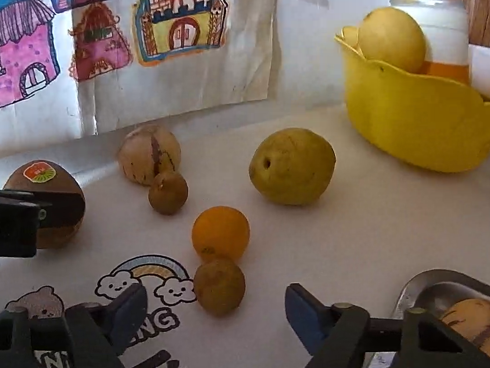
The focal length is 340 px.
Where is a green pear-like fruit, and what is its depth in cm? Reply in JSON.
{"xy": [291, 167], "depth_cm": 20.5}
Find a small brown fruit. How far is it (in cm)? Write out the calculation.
Location: (167, 194)
Edges: (157, 212), (179, 172)
Size in pixels = sqrt((179 - 157)^2 + (212 - 172)^2) = 46 px
Real size ≈ 3.0 cm
Distance = focal length * real size / size in pixels = 340 * 3.0 / 46 = 22.2 cm
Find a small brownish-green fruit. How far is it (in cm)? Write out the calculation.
Location: (219, 286)
Edges: (212, 260), (228, 314)
Size in pixels = sqrt((228 - 212)^2 + (314 - 260)^2) = 56 px
Real size ≈ 2.8 cm
Distance = focal length * real size / size in pixels = 340 * 2.8 / 56 = 17.0 cm
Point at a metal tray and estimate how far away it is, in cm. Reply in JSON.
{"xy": [433, 280], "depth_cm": 16.6}
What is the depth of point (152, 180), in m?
0.23
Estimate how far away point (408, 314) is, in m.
0.08
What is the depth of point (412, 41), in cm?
19.7
